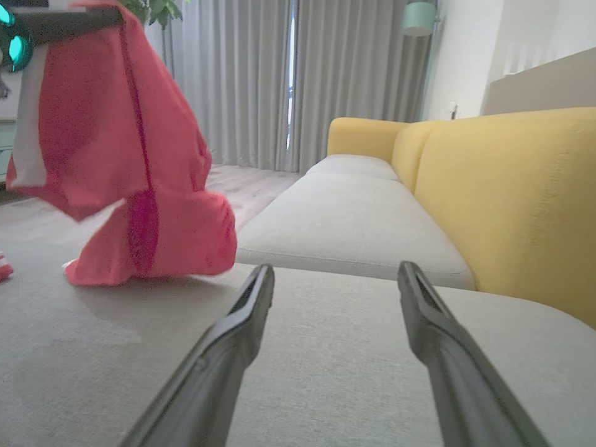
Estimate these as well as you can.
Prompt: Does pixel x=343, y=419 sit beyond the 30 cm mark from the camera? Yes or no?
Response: no

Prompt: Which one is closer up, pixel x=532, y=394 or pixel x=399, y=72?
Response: pixel x=532, y=394

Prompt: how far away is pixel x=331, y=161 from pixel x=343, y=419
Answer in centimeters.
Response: about 208 cm

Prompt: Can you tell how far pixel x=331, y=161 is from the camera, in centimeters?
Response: about 220 cm

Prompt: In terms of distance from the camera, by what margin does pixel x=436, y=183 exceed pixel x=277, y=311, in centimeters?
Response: about 82 cm

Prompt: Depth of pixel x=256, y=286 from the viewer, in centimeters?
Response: about 10 cm

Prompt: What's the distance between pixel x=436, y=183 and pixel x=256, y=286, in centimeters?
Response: about 122 cm

